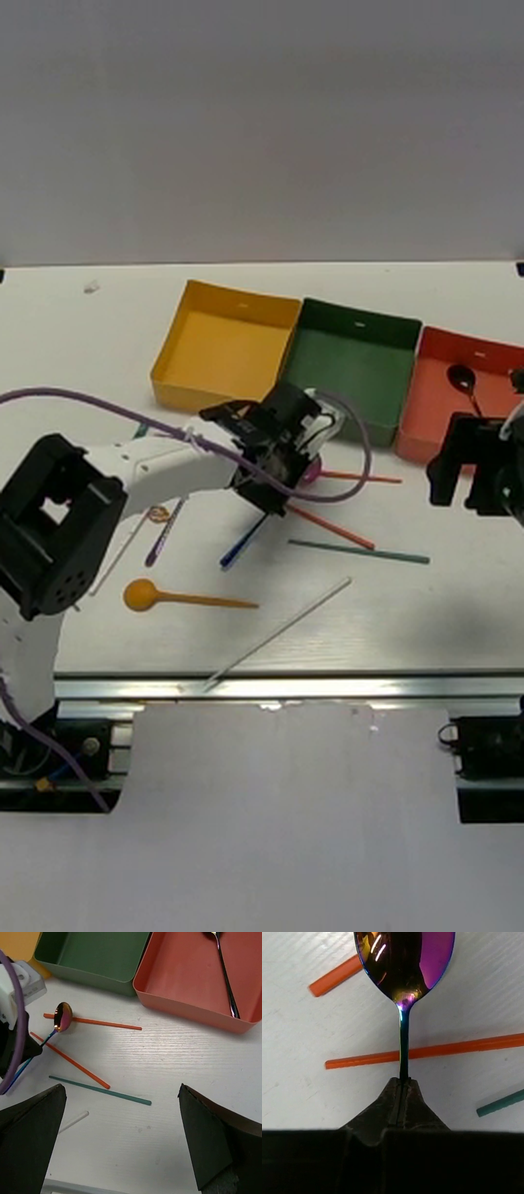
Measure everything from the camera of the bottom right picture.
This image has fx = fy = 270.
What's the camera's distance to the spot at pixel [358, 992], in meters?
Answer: 0.137 m from the camera.
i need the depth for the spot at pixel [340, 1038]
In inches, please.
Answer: Looks like 5.9 in.
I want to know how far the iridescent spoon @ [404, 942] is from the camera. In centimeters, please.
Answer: I'd estimate 10.7 cm.
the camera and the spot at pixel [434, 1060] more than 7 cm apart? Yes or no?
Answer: Yes.
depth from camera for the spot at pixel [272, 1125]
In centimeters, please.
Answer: Close to 18.1 cm.
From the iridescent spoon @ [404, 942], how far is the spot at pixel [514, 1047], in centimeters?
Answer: I'd say 8.3 cm.
